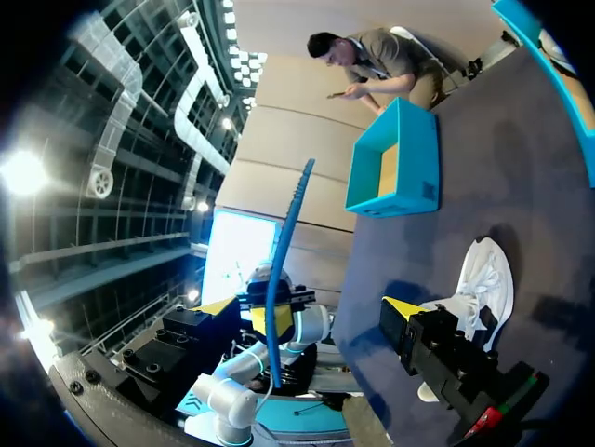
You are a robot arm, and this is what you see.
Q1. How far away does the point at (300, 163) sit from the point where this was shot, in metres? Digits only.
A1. 2.23

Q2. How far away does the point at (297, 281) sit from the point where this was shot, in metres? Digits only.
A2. 2.15

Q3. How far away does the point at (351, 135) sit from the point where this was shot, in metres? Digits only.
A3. 2.31

